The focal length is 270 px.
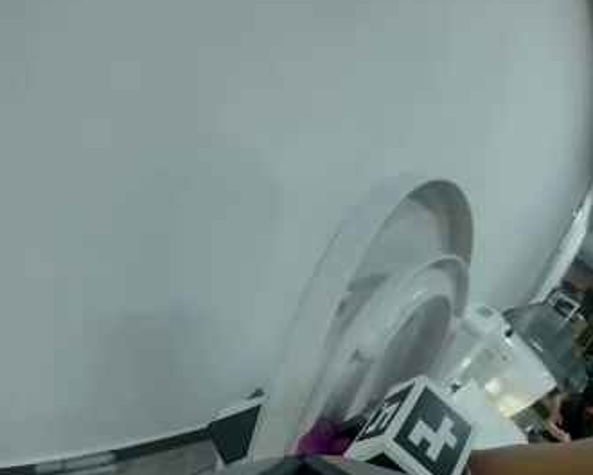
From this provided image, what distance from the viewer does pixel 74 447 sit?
50.9cm

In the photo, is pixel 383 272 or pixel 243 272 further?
pixel 243 272

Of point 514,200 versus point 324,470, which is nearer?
point 324,470

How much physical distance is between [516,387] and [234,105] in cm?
200.0

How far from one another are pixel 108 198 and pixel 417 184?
46.2 cm

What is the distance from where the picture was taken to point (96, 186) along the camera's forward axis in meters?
0.403

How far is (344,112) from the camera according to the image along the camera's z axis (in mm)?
592

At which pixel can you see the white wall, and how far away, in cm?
(70, 132), 35.4 cm

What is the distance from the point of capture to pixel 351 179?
67.9 centimetres

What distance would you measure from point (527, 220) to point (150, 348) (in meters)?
2.282

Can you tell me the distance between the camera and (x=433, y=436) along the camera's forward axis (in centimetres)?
14.1

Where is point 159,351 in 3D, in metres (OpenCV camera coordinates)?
(-0.339, 0.261, 0.574)

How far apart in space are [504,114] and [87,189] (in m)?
1.288

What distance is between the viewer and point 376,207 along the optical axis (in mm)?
279

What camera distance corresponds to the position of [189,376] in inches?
25.75

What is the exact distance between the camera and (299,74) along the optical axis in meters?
0.510

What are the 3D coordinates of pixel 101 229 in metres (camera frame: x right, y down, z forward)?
(-0.338, -0.031, 0.428)
